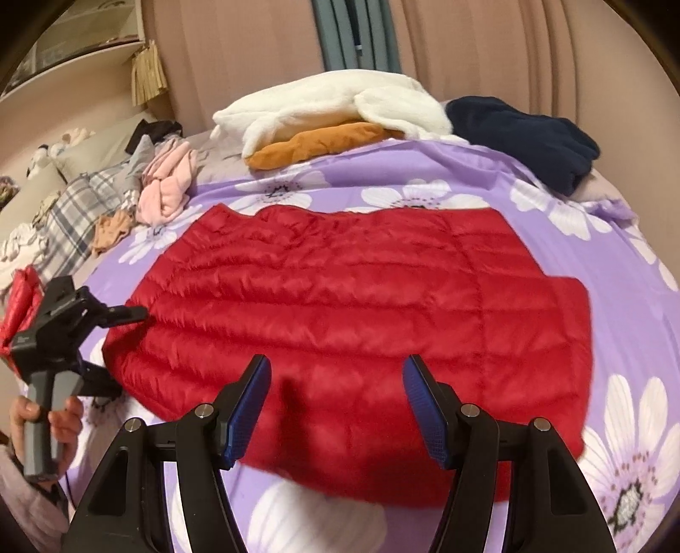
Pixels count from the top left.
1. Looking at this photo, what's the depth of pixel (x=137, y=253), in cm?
44.6 centimetres
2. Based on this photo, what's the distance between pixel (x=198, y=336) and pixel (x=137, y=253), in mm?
438 millimetres
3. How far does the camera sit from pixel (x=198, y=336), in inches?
7.0 inches
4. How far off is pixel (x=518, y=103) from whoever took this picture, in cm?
77.1 centimetres
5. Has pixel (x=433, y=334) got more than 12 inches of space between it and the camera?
no
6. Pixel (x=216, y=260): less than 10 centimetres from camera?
no
